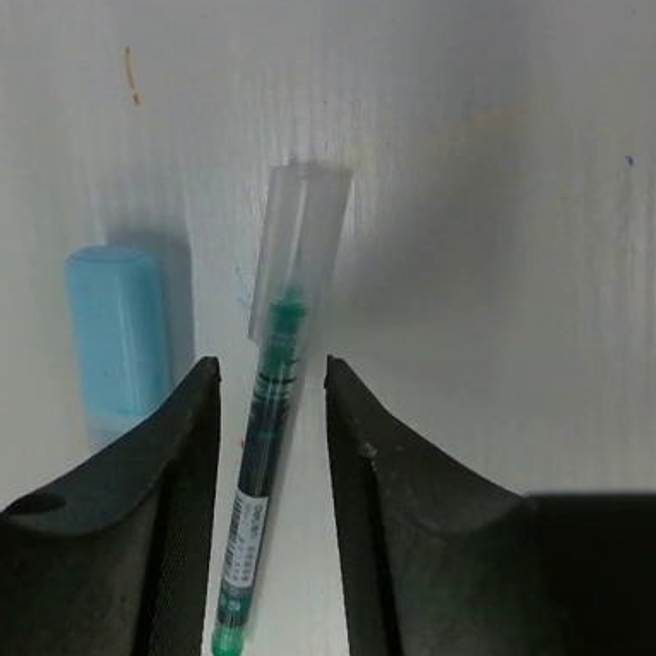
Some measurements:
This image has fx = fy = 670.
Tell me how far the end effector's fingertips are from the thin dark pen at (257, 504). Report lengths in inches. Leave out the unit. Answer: 1.6
